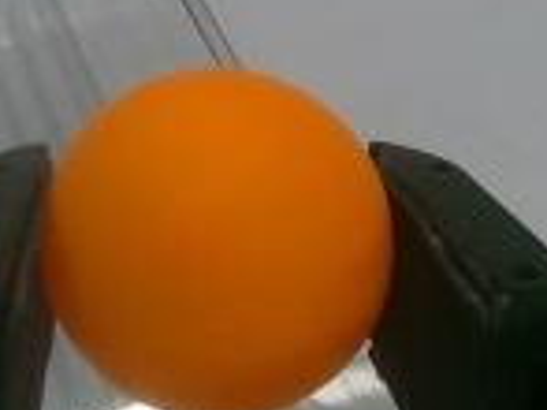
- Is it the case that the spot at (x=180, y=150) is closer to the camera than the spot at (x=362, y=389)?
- yes
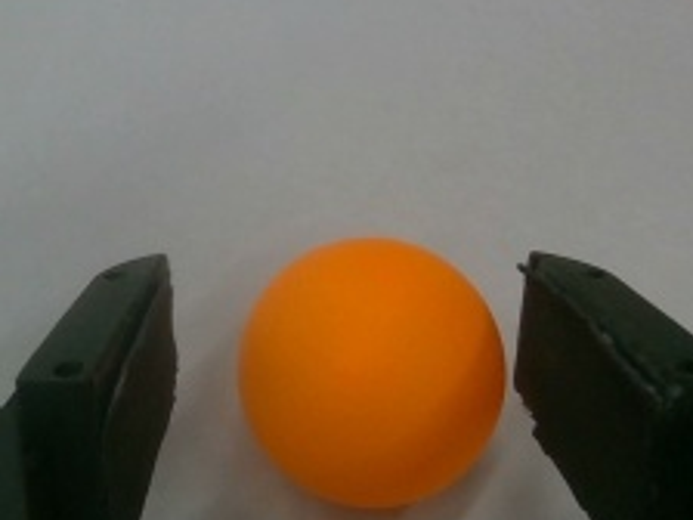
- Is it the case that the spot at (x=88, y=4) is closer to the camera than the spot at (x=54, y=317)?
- no
